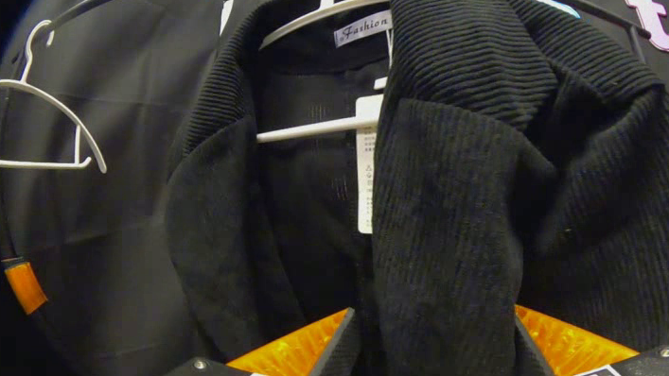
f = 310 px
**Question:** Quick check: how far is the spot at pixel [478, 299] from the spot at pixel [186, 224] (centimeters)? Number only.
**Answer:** 18.9

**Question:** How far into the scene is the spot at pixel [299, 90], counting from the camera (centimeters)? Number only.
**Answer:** 22.3

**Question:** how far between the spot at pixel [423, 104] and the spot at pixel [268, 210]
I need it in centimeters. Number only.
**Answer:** 16.0

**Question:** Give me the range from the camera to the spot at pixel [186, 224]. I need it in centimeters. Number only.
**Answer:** 19.8

